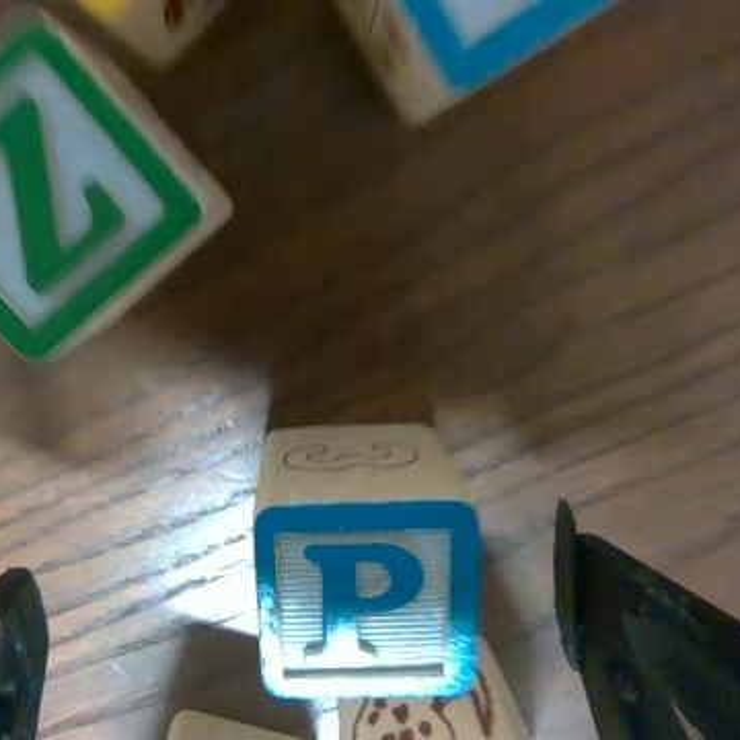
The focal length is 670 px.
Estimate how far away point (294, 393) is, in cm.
11.5
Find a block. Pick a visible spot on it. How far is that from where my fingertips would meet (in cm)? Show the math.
Where the fingertips would meet: pixel (281, 612), depth: about 9.5 cm
Block: pixel (364, 514), depth: about 8.7 cm
Ahead = object depth - fingertip depth = 8.7 - 9.5 = -0.8 cm
Right of the fingertips: about 1.1 cm
Down from the fingertips: about -1.6 cm
Straight-line distance = sqrt(ahead^2 + right^2 + down^2) = sqrt((-0.8)^2 + 1.1^2 + (-1.6)^2) = 2.1 cm
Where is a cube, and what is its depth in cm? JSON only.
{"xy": [442, 44], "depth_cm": 7.3}
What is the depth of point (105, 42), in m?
0.102
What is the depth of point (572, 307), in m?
0.111
